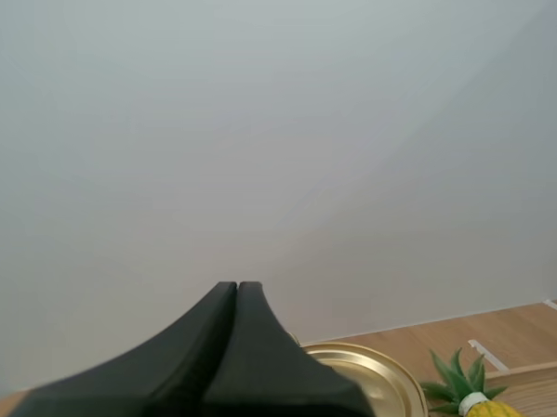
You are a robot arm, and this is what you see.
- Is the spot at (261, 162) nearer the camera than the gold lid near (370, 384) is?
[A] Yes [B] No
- [B]
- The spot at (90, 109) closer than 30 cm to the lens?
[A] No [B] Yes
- [A]
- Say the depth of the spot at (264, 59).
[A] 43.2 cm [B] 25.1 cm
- [A]
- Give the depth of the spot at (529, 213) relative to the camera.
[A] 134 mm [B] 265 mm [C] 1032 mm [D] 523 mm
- [D]
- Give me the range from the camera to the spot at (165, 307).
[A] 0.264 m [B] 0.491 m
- [B]
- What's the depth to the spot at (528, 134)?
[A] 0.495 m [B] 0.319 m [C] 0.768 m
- [A]
